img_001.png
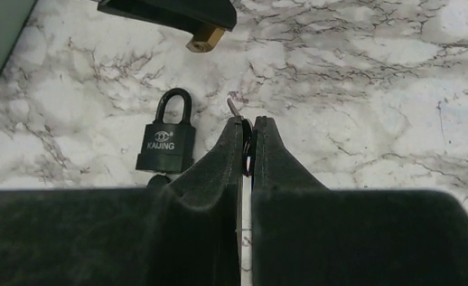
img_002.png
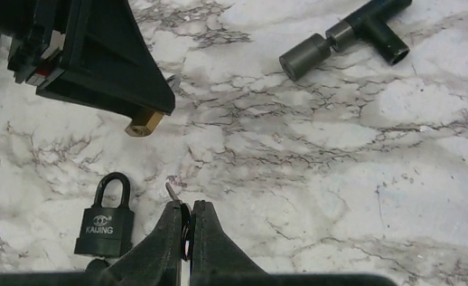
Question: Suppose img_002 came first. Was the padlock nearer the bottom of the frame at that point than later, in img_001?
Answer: yes

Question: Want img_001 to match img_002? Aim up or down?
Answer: up

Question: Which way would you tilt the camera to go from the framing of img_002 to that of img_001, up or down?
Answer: down

